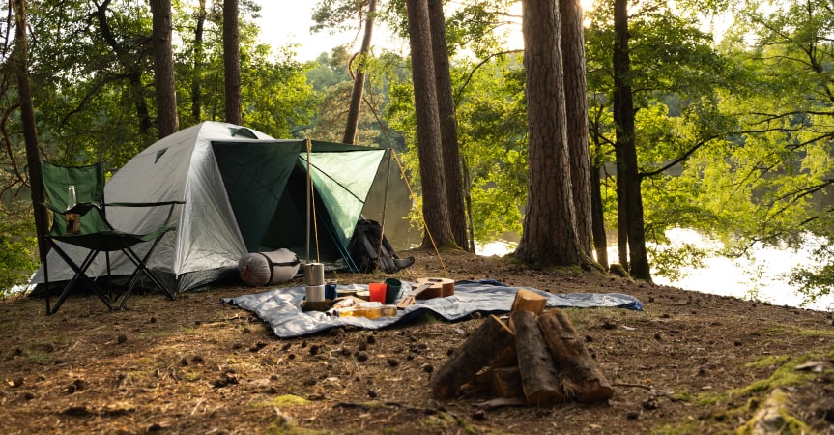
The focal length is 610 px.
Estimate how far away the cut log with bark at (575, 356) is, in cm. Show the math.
Endpoints: (543, 311), (600, 402)
True size: about 42.1 cm
Size in pixels = sqrt((600 - 543)^2 + (402 - 311)^2) = 107 px
Depth = focal length * true size / size in pixels = 610 * 42.1 / 107 = 240.0 cm
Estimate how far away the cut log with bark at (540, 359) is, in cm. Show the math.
Endpoints: (524, 311), (546, 405)
True size: about 37.8 cm
Size in pixels = sqrt((546 - 524)^2 + (405 - 311)^2) = 97 px
Depth = focal length * true size / size in pixels = 610 * 37.8 / 97 = 237.7 cm
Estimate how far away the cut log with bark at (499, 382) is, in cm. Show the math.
Endpoints: (477, 382), (521, 382)
True size: about 18.0 cm
Size in pixels = 521 - 477 = 44 px
Depth = focal length * true size / size in pixels = 610 * 18.0 / 44 = 249.5 cm
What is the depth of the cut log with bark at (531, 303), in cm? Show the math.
Endpoints: (513, 301), (547, 301)
True size: about 17.0 cm
Size in pixels = 547 - 513 = 34 px
Depth = focal length * true size / size in pixels = 610 * 17.0 / 34 = 305.0 cm
